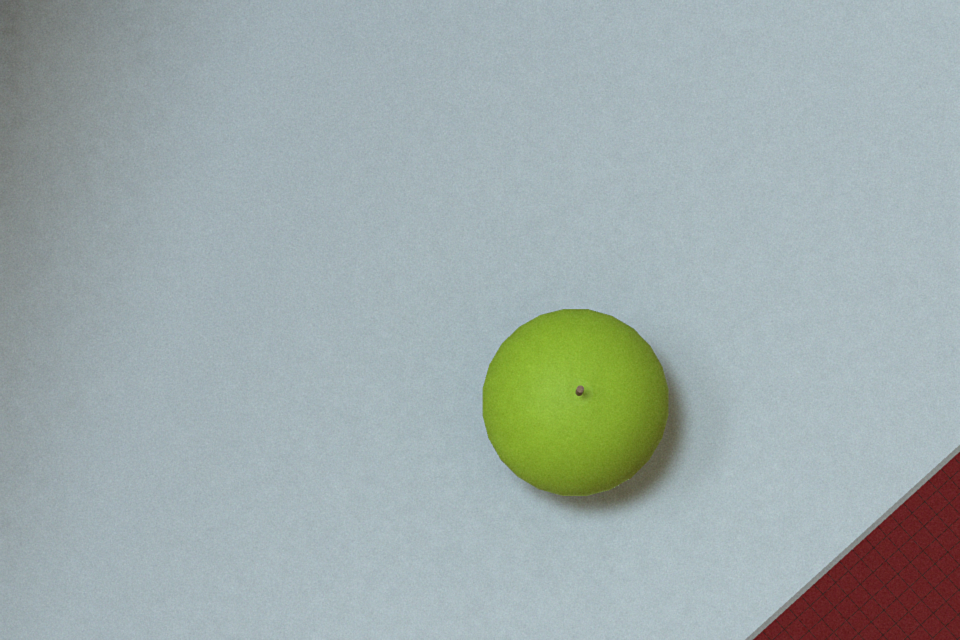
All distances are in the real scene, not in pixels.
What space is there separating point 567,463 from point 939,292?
16.4 centimetres

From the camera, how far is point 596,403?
91.7 centimetres

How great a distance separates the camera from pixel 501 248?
0.986 m

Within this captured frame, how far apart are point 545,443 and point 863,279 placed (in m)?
0.148

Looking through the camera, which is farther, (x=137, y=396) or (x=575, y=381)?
(x=137, y=396)

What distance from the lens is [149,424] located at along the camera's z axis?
0.976 metres

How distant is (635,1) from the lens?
1.000 metres

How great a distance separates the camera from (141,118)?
3.255ft

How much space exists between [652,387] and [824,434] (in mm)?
84

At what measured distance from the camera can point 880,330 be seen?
98.3cm

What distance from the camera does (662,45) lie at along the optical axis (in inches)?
39.27

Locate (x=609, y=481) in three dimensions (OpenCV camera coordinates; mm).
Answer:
(45, 56, 932)

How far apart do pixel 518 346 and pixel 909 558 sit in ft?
3.178

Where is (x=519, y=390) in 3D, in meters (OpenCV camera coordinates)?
(0.014, 0.024, 0.922)

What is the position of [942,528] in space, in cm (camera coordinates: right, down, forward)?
(32.0, 14.4, 184.7)

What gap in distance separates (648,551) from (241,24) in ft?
0.812

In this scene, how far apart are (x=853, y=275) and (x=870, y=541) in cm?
88.6

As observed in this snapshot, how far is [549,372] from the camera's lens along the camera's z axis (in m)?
0.919

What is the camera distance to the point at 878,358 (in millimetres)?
981
